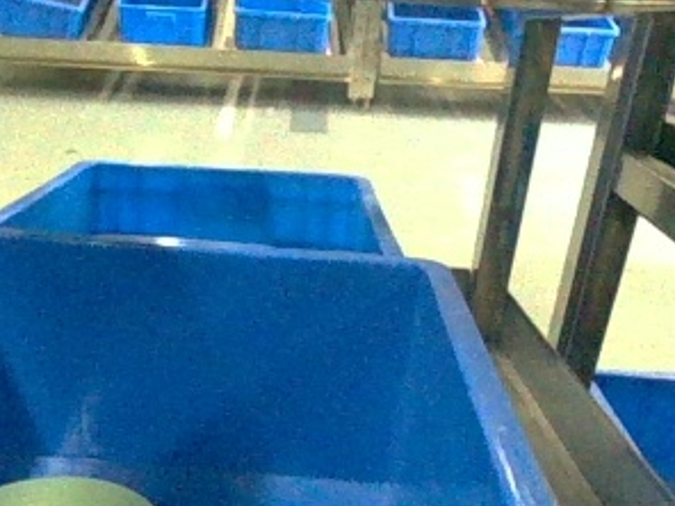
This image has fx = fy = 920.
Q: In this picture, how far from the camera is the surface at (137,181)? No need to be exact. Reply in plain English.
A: From the lens, the surface at (137,181) is about 101 cm away.
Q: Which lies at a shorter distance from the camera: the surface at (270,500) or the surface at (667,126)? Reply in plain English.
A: Weighing the surface at (270,500) against the surface at (667,126) for camera distance, the nearer is the surface at (270,500).
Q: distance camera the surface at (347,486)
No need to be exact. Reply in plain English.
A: The surface at (347,486) sits 64 cm from the camera.
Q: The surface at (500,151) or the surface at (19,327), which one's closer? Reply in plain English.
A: Comparing how far the surface at (19,327) and the surface at (500,151) are from the camera, the nearer is the surface at (19,327).
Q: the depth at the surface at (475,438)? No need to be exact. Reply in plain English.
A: Relative to the camera, the surface at (475,438) sits at a depth of 40 cm.
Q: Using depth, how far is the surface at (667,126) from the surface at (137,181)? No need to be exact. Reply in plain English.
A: A straight line from the surface at (667,126) to the surface at (137,181) would be 55 cm long.
